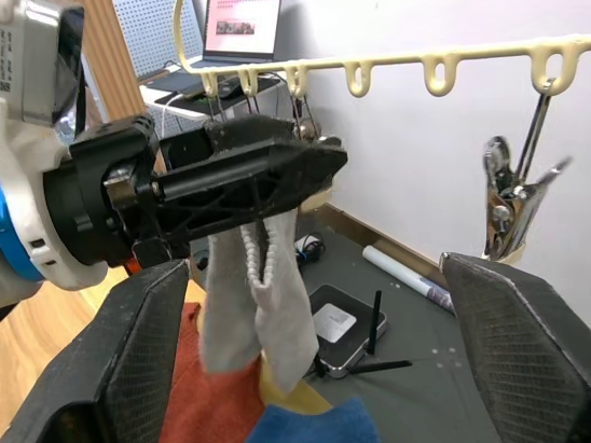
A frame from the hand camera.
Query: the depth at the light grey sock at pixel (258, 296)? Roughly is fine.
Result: 20 cm
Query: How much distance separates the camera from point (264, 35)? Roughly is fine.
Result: 115 cm
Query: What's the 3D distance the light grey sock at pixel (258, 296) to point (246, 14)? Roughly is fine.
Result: 118 cm
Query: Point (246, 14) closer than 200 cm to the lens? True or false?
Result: true
